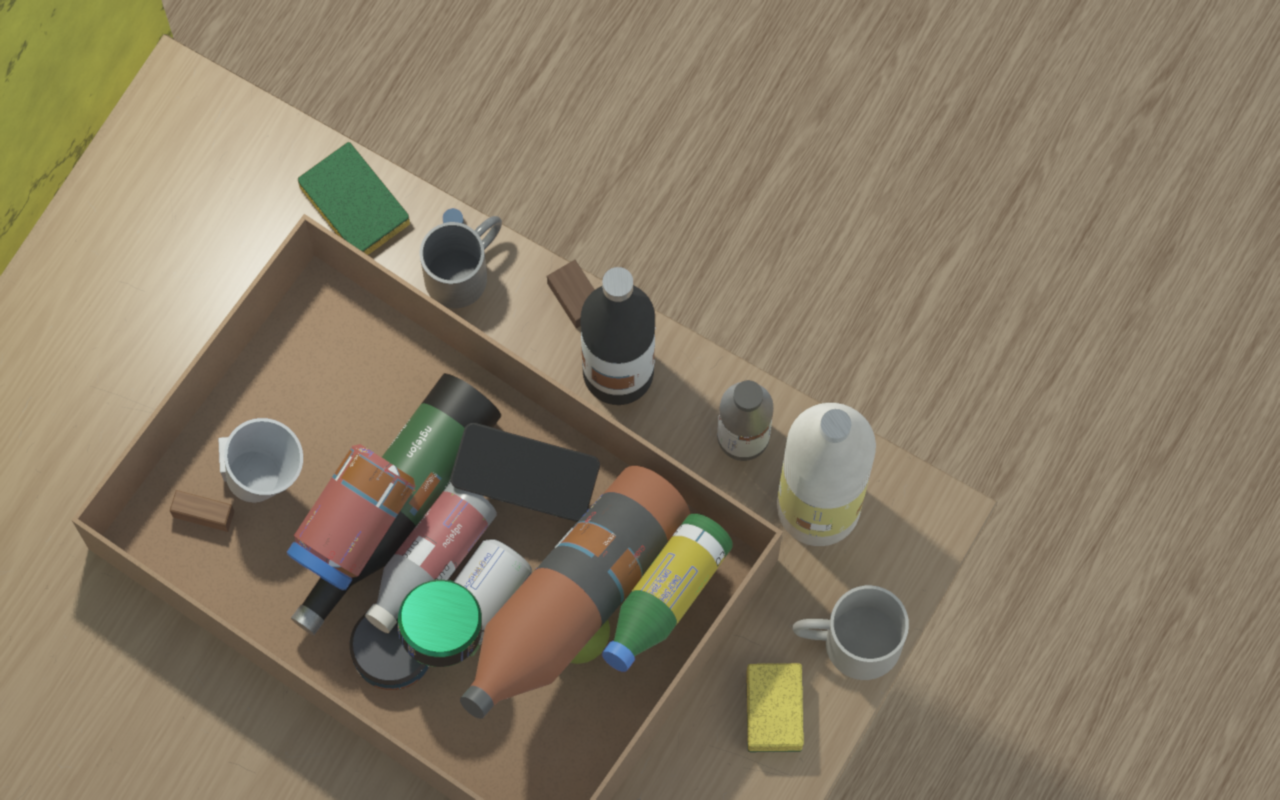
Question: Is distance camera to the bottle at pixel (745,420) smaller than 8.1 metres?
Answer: Yes

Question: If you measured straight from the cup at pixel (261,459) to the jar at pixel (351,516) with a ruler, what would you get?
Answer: Just about 0.18 metres.

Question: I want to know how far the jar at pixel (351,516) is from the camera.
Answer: The camera is 3.57 metres from the jar at pixel (351,516).

